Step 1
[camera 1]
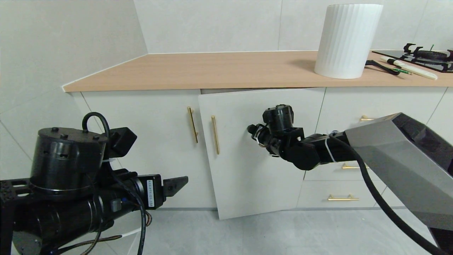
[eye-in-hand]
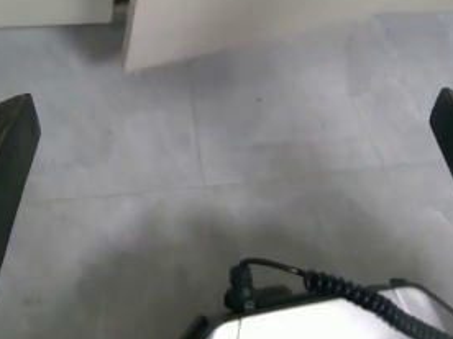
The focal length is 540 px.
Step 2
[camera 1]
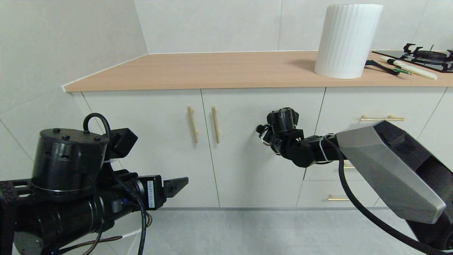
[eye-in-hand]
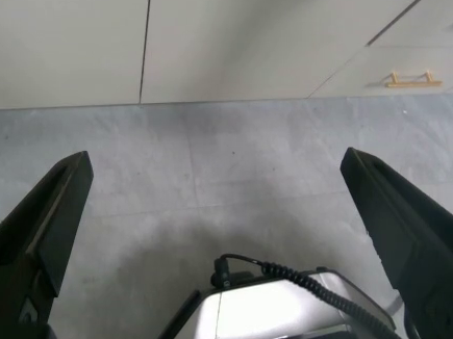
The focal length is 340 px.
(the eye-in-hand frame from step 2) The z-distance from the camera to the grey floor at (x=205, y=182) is 32.1 inches.
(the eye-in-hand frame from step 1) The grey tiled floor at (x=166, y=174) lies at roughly 31.1 inches from the camera.
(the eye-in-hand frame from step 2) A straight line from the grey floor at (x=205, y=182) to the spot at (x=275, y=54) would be 13.1 inches long.
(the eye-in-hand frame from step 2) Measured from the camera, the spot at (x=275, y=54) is 25.0 inches away.
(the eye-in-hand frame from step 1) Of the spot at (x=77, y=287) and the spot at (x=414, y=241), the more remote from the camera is the spot at (x=414, y=241).
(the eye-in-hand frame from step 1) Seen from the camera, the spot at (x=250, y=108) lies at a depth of 33.2 inches.
